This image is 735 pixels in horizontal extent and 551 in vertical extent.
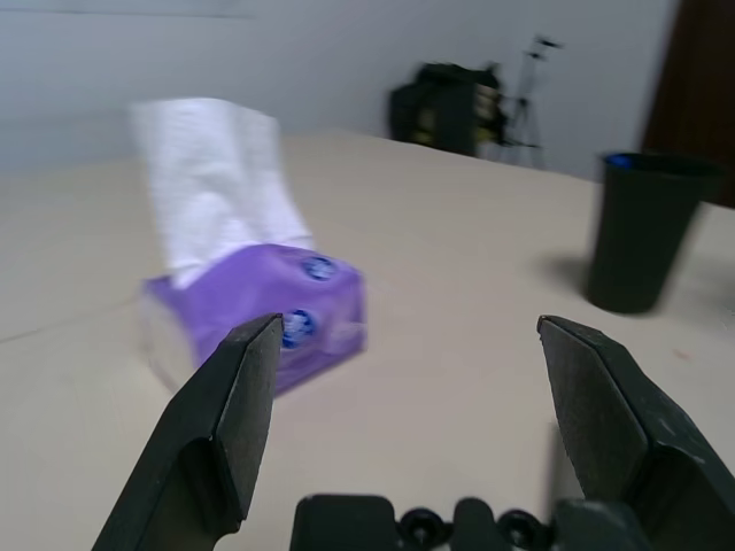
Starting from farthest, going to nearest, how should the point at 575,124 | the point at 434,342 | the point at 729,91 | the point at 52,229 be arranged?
the point at 575,124, the point at 729,91, the point at 52,229, the point at 434,342

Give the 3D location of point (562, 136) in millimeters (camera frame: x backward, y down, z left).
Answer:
(-2337, -751, -1008)

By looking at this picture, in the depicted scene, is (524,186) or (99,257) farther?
(524,186)

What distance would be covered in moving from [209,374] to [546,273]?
39.7cm

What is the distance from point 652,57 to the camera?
77.72 inches

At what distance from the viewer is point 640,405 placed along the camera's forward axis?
77mm

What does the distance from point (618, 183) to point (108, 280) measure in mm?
444

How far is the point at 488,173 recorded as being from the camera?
2.558 ft

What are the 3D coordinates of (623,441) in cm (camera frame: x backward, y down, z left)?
(-7.8, 2.8, -4.4)

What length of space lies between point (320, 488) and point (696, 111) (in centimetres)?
230.1

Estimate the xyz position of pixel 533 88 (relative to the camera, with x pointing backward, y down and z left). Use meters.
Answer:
(-2.347, -1.003, -0.862)

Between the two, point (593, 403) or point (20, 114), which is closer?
point (593, 403)

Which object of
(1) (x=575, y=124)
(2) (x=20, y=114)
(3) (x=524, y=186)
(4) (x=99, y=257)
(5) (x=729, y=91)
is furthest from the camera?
(1) (x=575, y=124)

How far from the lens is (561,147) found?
2361 millimetres

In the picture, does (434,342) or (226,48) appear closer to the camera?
(434,342)

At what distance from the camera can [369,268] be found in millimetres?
443

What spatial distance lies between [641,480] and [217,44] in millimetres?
1482

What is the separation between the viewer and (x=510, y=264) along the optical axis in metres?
0.450

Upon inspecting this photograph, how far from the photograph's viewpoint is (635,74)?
6.679 ft

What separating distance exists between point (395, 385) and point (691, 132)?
2.217m

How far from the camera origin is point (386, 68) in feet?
5.784

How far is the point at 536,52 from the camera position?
2270 millimetres

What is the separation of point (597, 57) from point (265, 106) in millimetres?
1636
